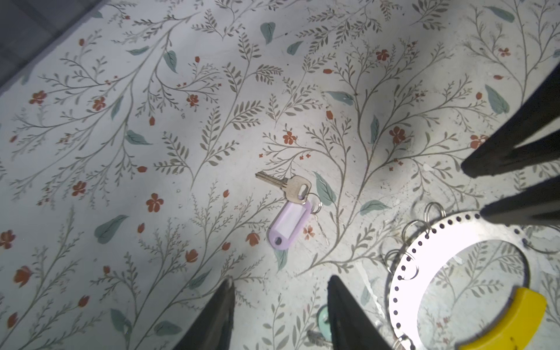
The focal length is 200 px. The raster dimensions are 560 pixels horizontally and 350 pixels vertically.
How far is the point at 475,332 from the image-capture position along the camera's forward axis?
150 millimetres

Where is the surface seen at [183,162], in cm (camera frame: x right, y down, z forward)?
(-9.7, -1.2, 19.7)

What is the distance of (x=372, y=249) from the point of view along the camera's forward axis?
0.169 meters

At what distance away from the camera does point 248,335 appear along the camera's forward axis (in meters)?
0.157

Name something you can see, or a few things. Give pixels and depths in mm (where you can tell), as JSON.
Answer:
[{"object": "perforated metal band", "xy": [454, 233]}, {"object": "silvery key", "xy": [288, 184], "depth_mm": 184}]

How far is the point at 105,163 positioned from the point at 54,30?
22.6cm

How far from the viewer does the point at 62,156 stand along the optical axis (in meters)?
0.205

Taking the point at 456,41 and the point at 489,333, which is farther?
the point at 456,41

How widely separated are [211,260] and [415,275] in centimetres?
17.2

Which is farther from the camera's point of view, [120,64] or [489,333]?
[120,64]

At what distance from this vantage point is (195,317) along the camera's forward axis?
0.531 feet

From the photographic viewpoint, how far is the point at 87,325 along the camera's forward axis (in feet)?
0.538

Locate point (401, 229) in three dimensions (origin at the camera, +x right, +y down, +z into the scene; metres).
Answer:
(0.106, 0.044, 0.172)

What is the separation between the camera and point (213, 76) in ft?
0.727

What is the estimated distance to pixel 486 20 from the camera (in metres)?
0.222

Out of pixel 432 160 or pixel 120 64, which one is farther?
pixel 120 64

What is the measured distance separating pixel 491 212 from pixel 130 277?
258 millimetres

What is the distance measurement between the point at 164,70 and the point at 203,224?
0.174 meters
